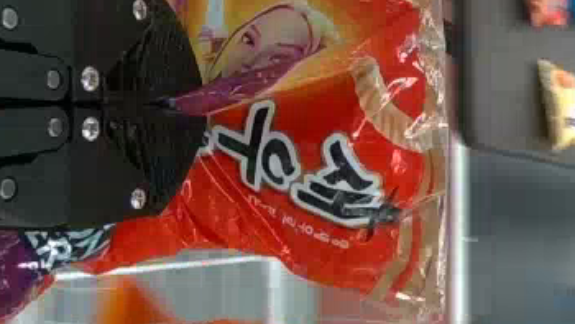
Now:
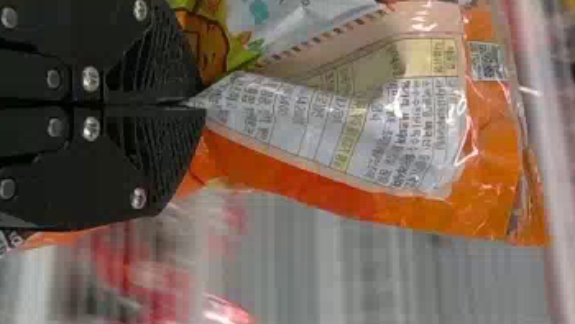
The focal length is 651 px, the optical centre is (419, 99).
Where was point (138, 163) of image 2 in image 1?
on the gripper
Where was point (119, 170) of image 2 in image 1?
on the gripper
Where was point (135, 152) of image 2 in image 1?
on the gripper
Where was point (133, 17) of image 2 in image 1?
on the gripper
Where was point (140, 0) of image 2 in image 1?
on the gripper
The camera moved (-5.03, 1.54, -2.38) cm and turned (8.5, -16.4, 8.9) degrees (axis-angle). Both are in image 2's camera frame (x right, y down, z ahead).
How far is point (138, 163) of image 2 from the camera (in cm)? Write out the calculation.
Match in image 1: it moves with the camera, so can't triangulate
Depth by eye: about 14.8 cm
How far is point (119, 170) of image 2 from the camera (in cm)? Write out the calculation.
Match in image 1: it moves with the camera, so can't triangulate
Depth by eye: about 14.0 cm
